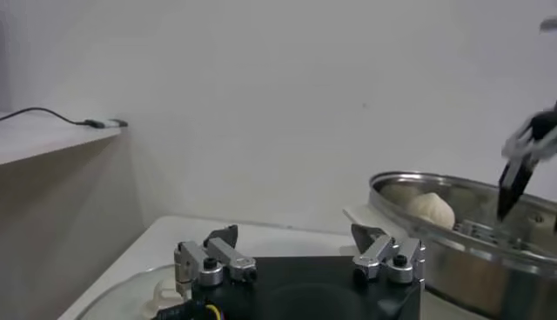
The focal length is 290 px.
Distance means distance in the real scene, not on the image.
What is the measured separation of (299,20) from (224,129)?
28.8 cm

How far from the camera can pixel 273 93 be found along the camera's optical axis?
0.644 meters

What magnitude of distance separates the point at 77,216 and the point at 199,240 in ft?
1.187

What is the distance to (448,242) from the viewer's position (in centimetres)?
27.7

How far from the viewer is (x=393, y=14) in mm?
599

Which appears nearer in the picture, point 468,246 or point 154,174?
point 468,246

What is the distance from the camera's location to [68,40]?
62.1 cm

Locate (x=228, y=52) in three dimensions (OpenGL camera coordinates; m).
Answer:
(-0.115, 0.240, -0.623)

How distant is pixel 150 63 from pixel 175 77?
6.3cm

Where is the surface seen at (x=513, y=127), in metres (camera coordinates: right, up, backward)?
(0.537, 0.081, -0.652)

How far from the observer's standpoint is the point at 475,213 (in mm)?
491

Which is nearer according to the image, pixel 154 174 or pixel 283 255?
pixel 283 255

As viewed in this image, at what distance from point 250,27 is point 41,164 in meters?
0.601

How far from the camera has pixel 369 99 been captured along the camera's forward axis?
644 millimetres

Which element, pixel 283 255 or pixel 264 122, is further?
pixel 264 122

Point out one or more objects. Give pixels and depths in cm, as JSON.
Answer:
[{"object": "baozi", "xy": [428, 210], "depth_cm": 45.3}]

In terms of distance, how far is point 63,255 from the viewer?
0.754 metres

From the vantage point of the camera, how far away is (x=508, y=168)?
0.298 m
